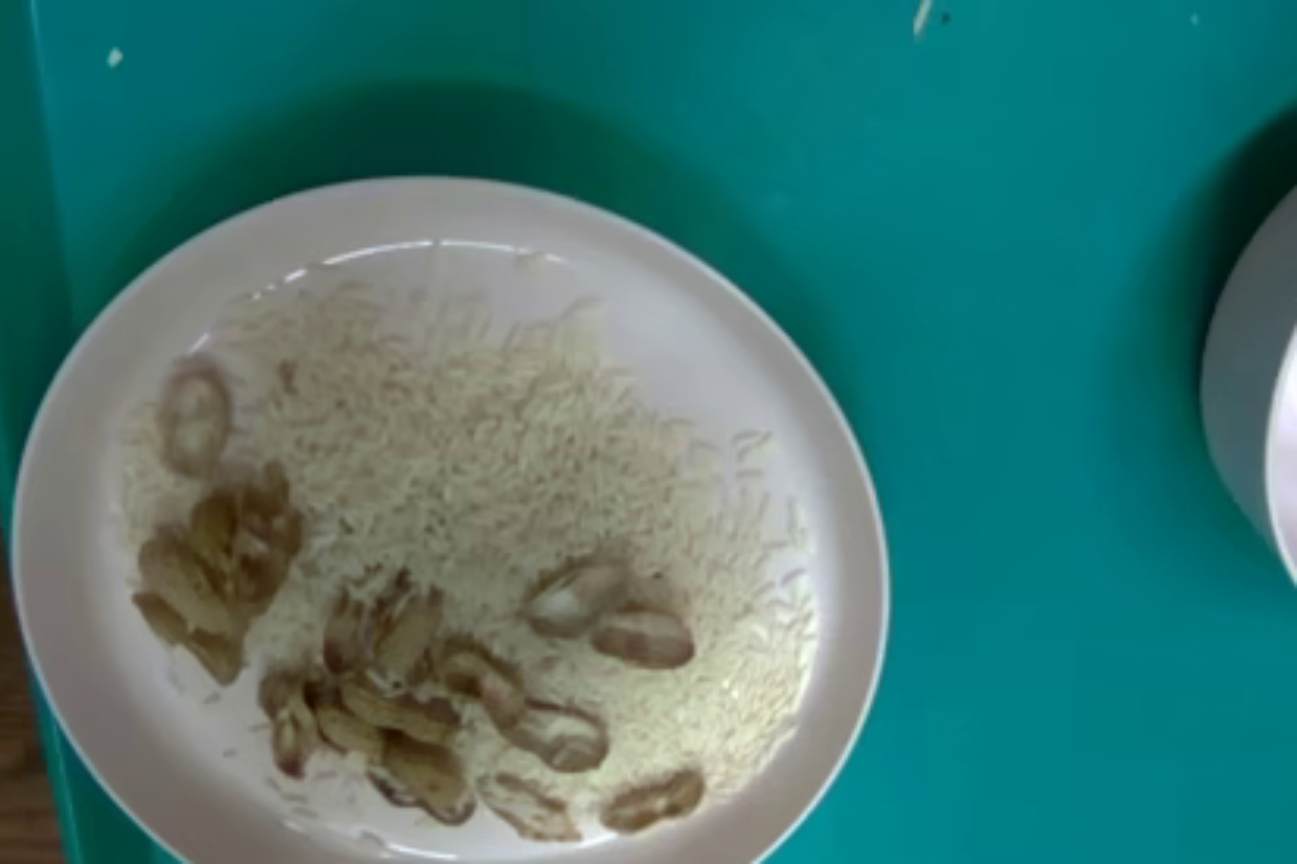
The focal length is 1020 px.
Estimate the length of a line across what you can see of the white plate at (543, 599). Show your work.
Real span ~ 18.3 cm
Edge pixels: (42, 412), (860, 717)
Span in the image = sqrt((860 - 42)**2 + (717 - 412)**2) = 873 px
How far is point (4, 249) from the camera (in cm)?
19.5
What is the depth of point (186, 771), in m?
0.245
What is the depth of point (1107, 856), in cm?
28.4
